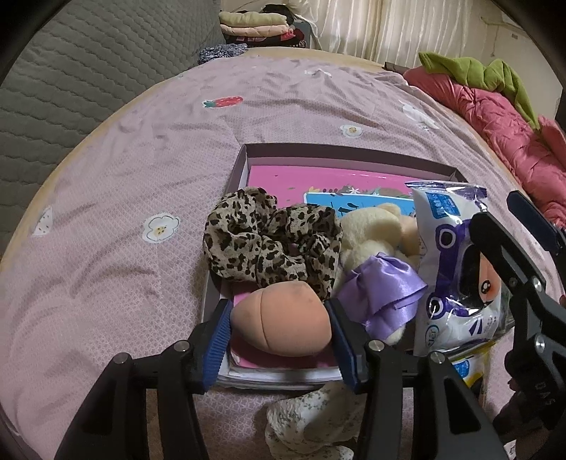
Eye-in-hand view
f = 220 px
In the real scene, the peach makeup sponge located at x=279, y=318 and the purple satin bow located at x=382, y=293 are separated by 2.1 in, point to point.
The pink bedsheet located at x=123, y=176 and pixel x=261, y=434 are 12.2 in apart.
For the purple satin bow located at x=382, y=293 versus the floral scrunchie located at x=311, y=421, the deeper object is the purple satin bow.
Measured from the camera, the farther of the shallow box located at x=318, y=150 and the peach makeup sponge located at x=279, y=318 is the shallow box.
